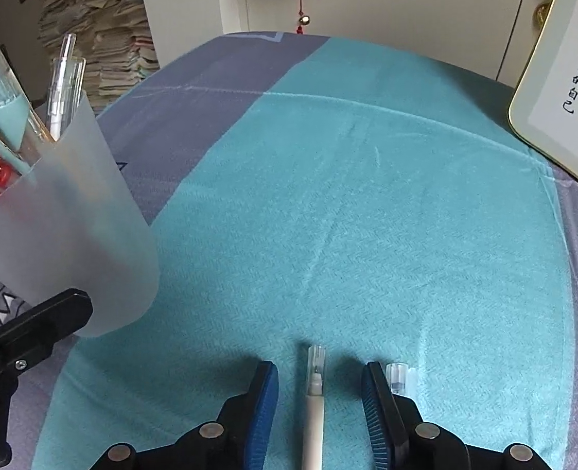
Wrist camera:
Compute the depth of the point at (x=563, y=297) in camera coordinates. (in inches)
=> 5.0 inches
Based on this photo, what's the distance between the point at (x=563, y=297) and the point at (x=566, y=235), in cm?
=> 5.4 centimeters
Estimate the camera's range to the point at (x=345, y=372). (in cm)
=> 11.9 centimeters
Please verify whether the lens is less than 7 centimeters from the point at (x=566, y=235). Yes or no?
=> no
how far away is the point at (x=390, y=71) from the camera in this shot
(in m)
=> 0.288 meters
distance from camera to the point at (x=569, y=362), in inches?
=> 4.1 inches
